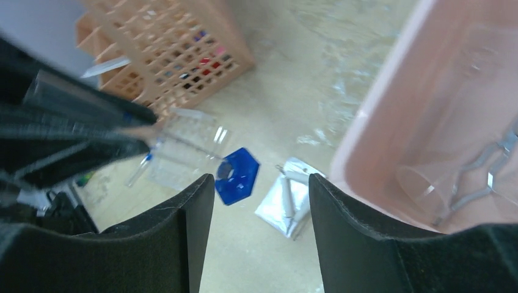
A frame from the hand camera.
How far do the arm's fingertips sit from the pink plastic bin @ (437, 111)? approx. 27.0 cm
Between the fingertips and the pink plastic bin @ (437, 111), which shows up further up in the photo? the pink plastic bin @ (437, 111)
